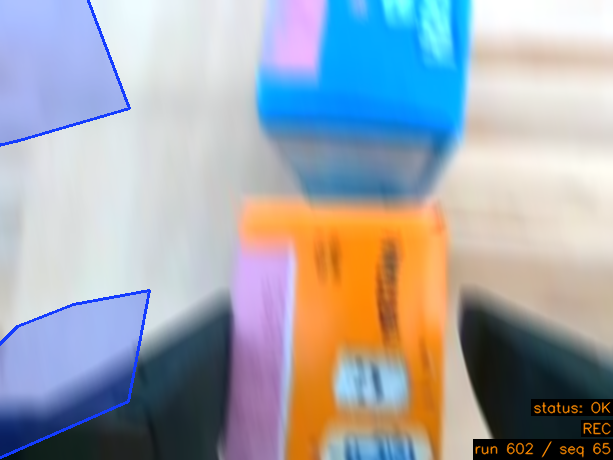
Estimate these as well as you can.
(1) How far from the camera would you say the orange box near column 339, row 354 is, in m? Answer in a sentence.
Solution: From the look of it, the orange box near column 339, row 354 is 0.086 m from the camera.
